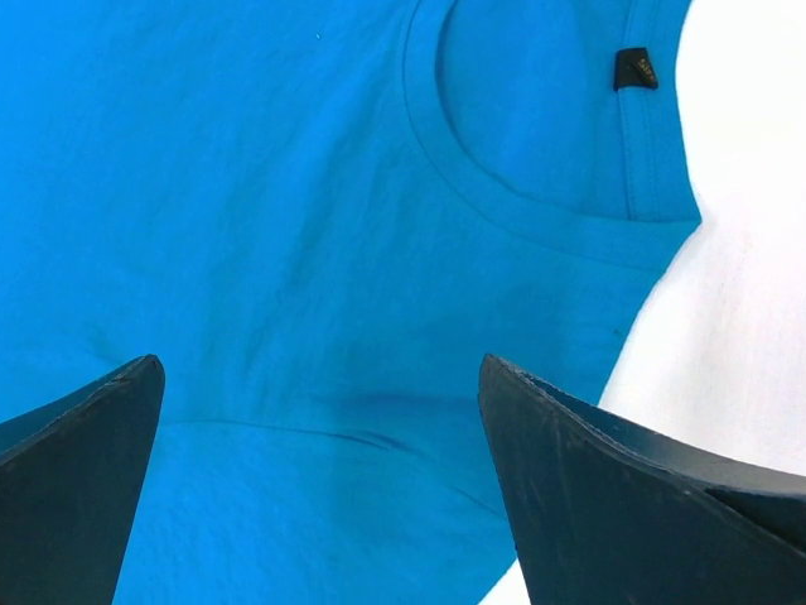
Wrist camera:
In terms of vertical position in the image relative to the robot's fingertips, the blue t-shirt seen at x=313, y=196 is further up.
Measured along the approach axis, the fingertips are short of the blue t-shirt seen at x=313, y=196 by 0.113 m.
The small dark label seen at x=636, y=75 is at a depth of 0.225 m.
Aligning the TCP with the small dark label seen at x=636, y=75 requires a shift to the right.
